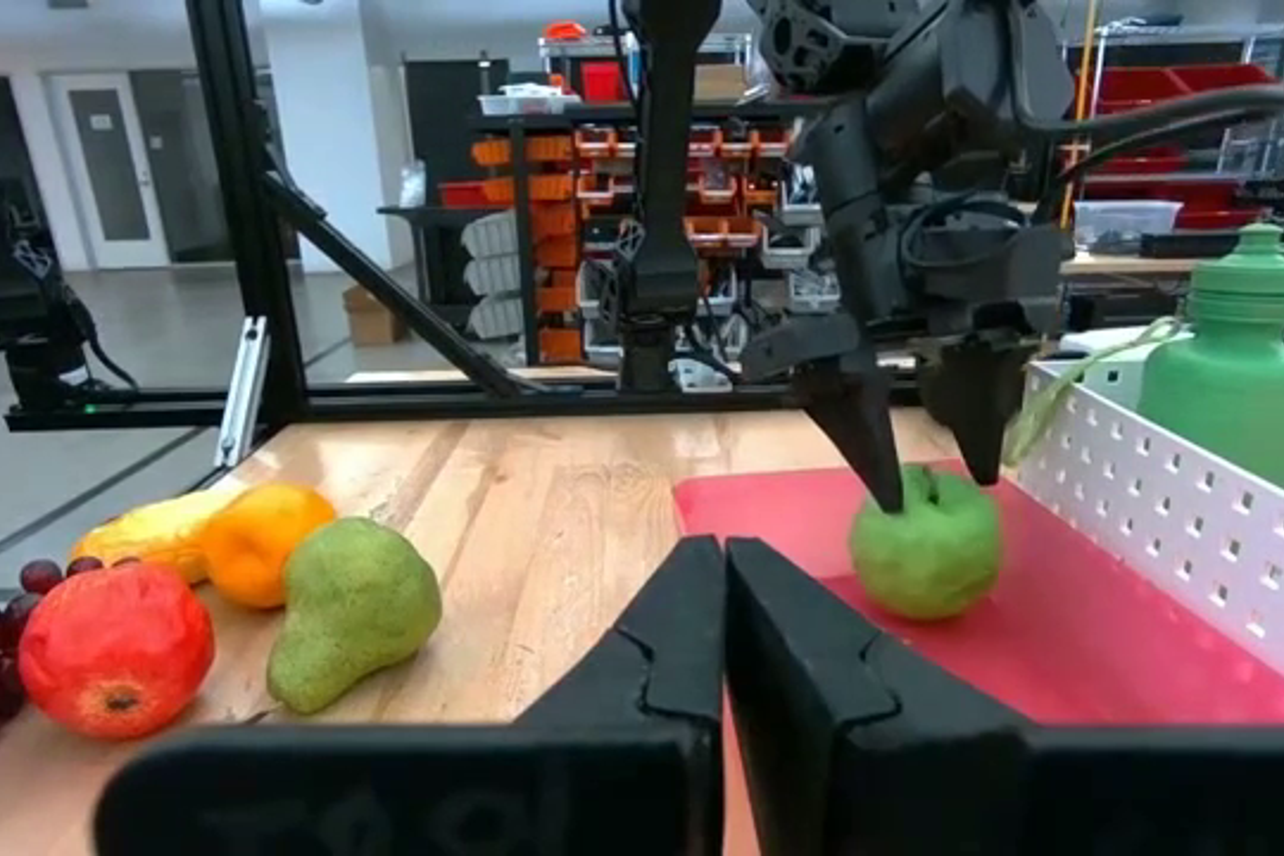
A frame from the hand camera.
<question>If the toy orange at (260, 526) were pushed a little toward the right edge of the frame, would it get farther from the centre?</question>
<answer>No.</answer>
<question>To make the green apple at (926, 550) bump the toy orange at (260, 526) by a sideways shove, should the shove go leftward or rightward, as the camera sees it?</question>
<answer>Leftward.</answer>
